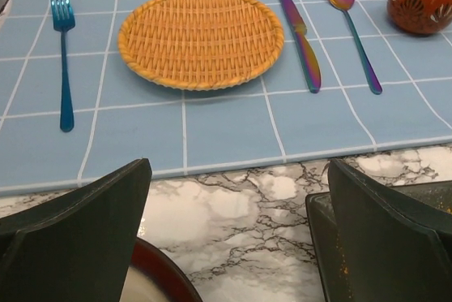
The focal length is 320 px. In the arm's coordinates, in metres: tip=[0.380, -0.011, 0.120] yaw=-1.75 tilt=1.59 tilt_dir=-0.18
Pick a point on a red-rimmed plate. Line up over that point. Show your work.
Red-rimmed plate: pixel (157, 291)
Going straight down, the gripper lands at: (239, 248)
Error right in the image ≈ -0.050 m
Error up in the image ≈ -0.031 m
Image right, in the arm's axes = (cos(yaw), sin(yaw)) = (cos(-1.75), sin(-1.75)) = (-0.178, -0.984)
Image up, in the arm's axes = (-sin(yaw), cos(yaw)) = (0.984, -0.178)
Move = error right · image right + error up · image up = -0.050 · (-0.178, -0.984) + (-0.031) · (0.984, -0.178) = (-0.022, 0.055) m
Target = tip + move = (0.380, -0.011) + (-0.022, 0.055) = (0.358, 0.044) m
Length of the move = √((-0.022)² + 0.055²) = 0.059 m
Already lined up (within 0.02 m)? 0.059 ≥ 0.02, so no
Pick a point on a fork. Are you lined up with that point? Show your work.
Fork: pixel (64, 20)
Going straight down, the gripper lands at: (239, 248)
Error right in the image ≈ -0.214 m
Error up in the image ≈ 0.256 m
Image right, in the arm's axes = (cos(yaw), sin(yaw)) = (cos(-1.75), sin(-1.75)) = (-0.178, -0.984)
Image up, in the arm's axes = (-sin(yaw), cos(yaw)) = (0.984, -0.178)
Move = error right · image right + error up · image up = -0.214 · (-0.178, -0.984) + 0.256 · (0.984, -0.178) = (0.290, 0.165) m
Target = tip + move = (0.380, -0.011) + (0.290, 0.165) = (0.670, 0.154) m
Length of the move = √(0.290² + 0.165²) = 0.334 m
Lined up (within 0.02 m)? 0.334 ≥ 0.02, so no
